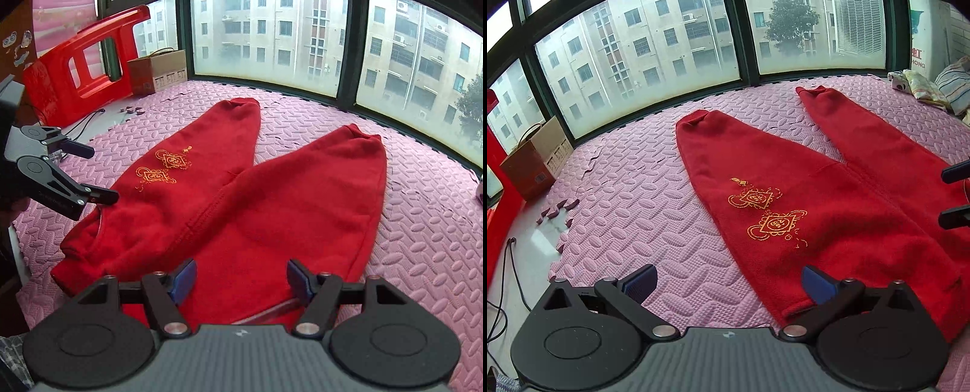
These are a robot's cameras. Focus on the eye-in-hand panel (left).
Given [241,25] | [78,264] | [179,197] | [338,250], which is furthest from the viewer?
[241,25]

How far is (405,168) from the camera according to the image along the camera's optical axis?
0.340m

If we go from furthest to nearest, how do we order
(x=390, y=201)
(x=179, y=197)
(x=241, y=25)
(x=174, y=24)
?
(x=174, y=24)
(x=241, y=25)
(x=390, y=201)
(x=179, y=197)

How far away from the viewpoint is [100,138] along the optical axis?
423 mm

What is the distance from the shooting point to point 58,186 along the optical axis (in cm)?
15.7

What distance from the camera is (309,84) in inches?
23.36

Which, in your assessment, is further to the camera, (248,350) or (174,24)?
(174,24)

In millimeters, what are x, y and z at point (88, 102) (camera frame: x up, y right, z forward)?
(370, -530, 584)

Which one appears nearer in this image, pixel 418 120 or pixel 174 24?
pixel 418 120

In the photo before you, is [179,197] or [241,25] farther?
[241,25]

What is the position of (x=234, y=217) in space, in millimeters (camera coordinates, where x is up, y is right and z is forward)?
(-9, -6, 232)

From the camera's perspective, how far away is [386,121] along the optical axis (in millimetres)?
502

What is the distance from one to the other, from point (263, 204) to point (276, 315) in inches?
4.89

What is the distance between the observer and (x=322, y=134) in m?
0.411

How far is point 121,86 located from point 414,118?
3.298 feet

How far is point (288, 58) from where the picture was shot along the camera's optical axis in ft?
1.886

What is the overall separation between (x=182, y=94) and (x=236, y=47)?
0.866ft

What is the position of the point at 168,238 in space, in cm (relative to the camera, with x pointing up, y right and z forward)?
(-2.6, -6.4, 19.1)

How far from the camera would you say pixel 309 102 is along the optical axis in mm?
558

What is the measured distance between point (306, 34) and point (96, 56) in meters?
1.123

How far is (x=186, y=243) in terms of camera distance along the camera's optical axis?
0.642ft

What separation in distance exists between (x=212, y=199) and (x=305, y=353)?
203mm

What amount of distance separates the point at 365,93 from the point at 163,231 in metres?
0.635
